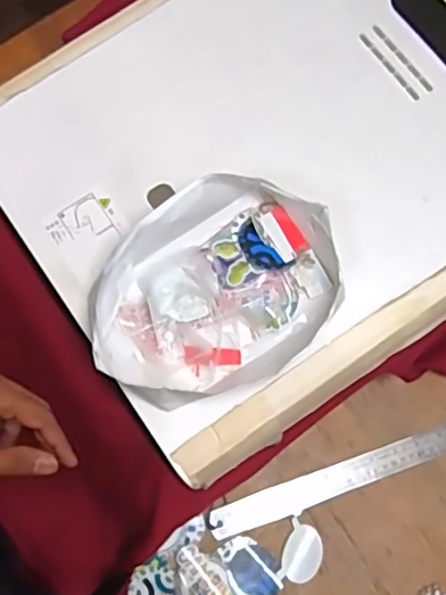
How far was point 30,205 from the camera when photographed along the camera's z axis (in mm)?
562

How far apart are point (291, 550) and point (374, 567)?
3.29 inches

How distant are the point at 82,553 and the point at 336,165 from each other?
45.7 centimetres

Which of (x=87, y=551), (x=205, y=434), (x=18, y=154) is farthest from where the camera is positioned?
(x=87, y=551)

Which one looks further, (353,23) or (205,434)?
(353,23)

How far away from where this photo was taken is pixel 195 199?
521mm

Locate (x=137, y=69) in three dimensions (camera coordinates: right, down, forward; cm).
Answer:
(-8.0, -21.1, 60.3)

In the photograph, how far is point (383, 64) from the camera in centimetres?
61.5

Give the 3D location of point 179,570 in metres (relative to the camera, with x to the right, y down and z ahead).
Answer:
(-0.044, 0.270, 0.638)

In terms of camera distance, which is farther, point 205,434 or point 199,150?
point 199,150

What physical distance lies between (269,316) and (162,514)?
0.21 m

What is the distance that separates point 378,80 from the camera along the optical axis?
0.61 m

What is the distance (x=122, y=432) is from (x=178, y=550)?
0.14 meters

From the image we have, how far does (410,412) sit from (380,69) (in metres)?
0.34

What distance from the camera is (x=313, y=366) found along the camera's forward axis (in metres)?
0.54

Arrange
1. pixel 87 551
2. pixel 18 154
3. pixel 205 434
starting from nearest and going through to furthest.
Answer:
pixel 205 434
pixel 18 154
pixel 87 551

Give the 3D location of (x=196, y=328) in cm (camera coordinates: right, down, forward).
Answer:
(-2.2, 2.5, 53.1)

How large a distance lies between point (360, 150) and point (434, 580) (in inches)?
16.69

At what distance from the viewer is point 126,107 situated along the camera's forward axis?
591 millimetres

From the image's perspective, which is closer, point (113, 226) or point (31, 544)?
point (113, 226)

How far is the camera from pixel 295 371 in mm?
532

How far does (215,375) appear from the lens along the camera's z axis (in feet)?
1.74

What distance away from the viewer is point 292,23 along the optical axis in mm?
620
